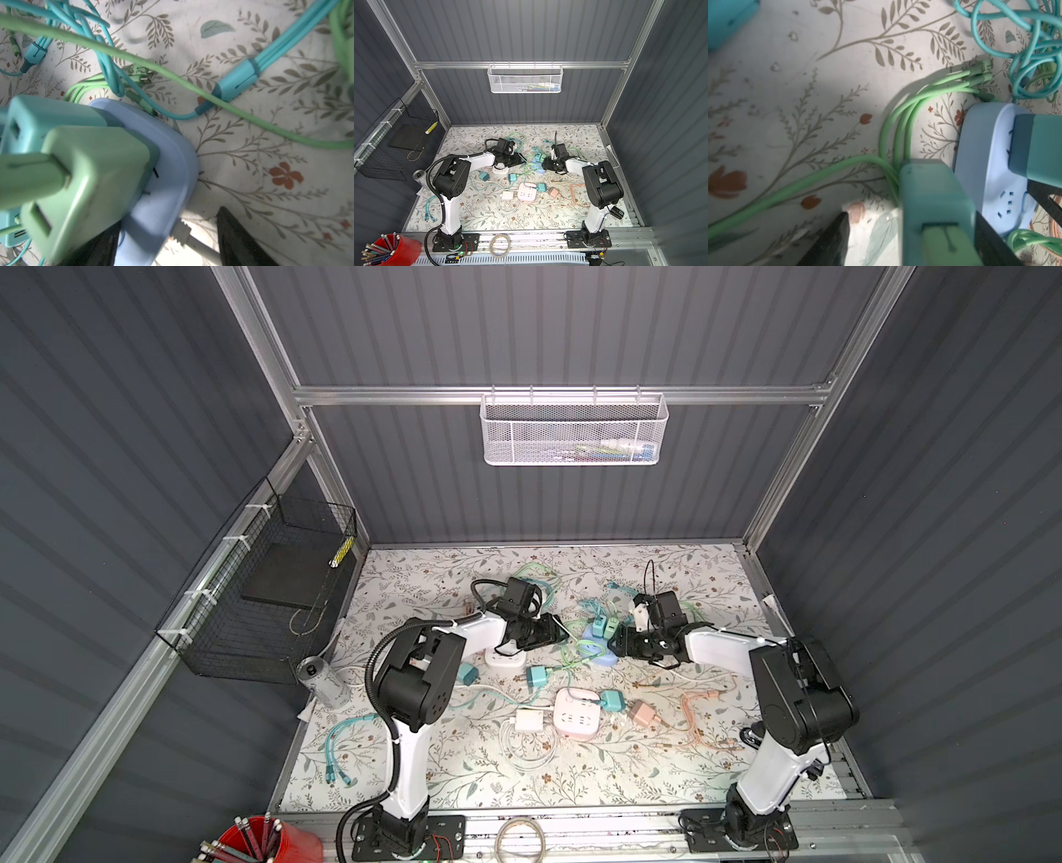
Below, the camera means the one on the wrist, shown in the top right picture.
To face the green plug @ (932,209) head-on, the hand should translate 1.0 centimetres right and 2.4 centimetres up.
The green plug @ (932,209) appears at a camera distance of 7.3 centimetres.
